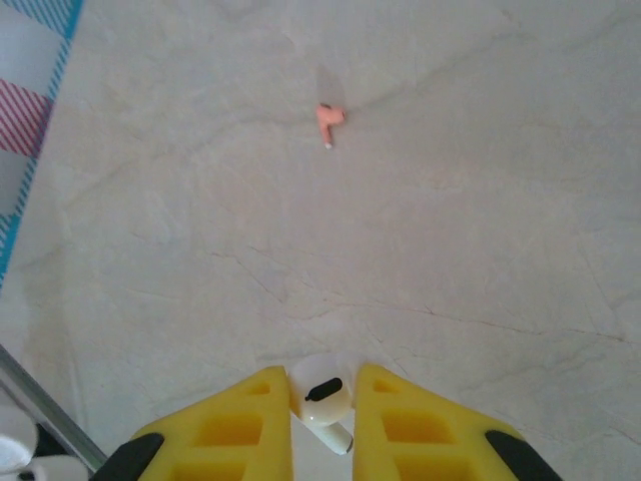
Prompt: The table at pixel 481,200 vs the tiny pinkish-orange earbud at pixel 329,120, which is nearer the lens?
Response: the table

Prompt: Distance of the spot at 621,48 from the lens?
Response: 21.4 cm

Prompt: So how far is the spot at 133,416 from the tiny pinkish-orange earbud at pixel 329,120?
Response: 32.3 cm

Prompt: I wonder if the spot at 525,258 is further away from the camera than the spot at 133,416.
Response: no

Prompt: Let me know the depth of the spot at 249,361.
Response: 31.2 cm

